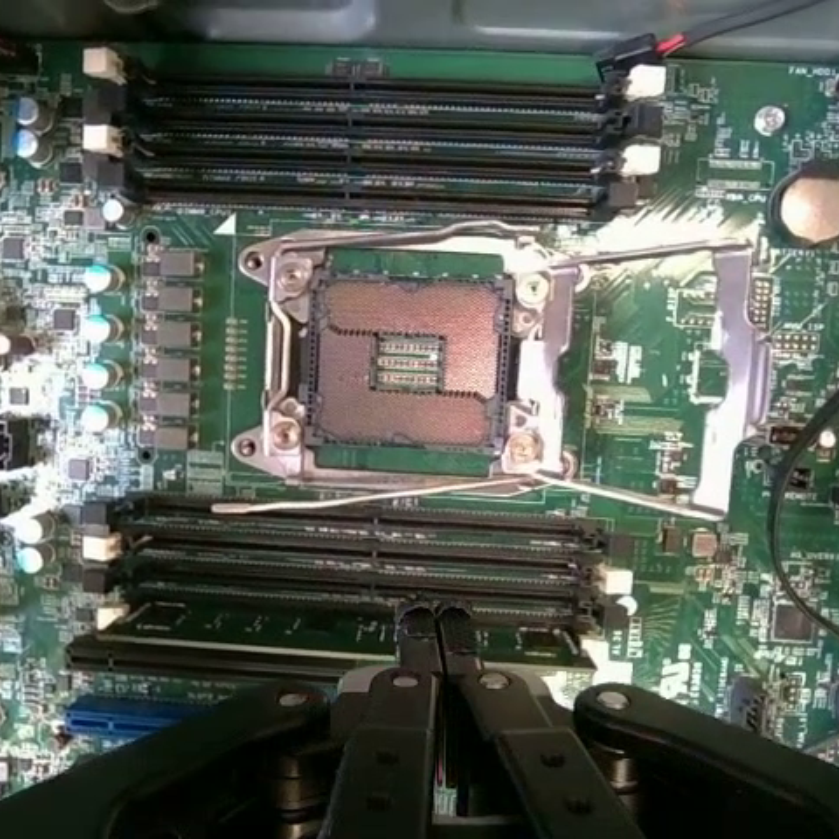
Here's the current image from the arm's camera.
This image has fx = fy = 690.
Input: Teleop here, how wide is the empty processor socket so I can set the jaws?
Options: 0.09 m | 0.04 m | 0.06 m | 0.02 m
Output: 0.06 m
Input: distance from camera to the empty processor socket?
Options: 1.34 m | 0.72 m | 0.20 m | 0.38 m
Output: 0.20 m
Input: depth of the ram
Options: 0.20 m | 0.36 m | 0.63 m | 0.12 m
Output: 0.20 m
